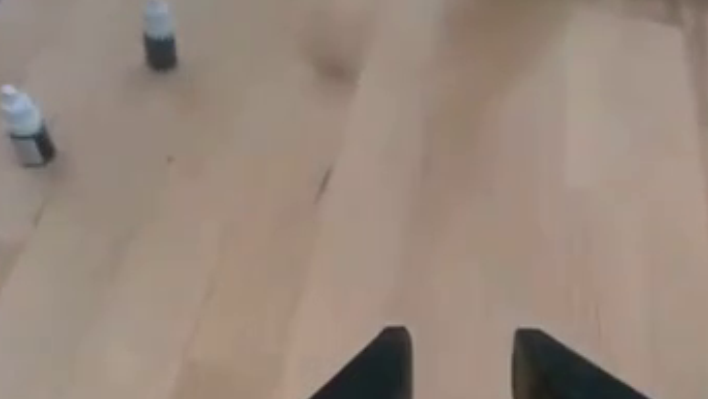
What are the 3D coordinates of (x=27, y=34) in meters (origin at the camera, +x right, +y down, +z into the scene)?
(-0.200, -0.101, 0.439)

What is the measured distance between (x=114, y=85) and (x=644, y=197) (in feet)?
1.090

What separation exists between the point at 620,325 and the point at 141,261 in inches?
10.09

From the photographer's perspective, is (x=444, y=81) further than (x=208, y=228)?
Yes

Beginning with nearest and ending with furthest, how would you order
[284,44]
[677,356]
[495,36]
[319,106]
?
[677,356] → [319,106] → [284,44] → [495,36]

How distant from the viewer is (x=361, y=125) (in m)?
0.425

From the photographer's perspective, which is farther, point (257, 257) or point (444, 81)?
point (444, 81)

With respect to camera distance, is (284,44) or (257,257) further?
(284,44)

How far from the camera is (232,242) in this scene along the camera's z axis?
36.3cm

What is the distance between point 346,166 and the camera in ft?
1.323

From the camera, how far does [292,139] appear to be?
41.2cm

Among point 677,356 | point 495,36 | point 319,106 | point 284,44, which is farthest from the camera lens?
point 495,36

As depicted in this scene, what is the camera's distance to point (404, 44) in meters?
0.475

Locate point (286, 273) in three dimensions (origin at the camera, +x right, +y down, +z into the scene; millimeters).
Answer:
(-35, 39, 355)

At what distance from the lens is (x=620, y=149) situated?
438 mm

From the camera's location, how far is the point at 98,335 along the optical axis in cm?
32.3

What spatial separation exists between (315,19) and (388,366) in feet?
1.371

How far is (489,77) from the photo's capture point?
1.529 feet

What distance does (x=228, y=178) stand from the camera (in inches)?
15.27

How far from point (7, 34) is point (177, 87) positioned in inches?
4.36

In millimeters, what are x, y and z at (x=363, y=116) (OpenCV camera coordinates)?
(7, -51, 429)

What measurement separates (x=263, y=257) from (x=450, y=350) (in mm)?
109

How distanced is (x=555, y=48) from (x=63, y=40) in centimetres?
33.1
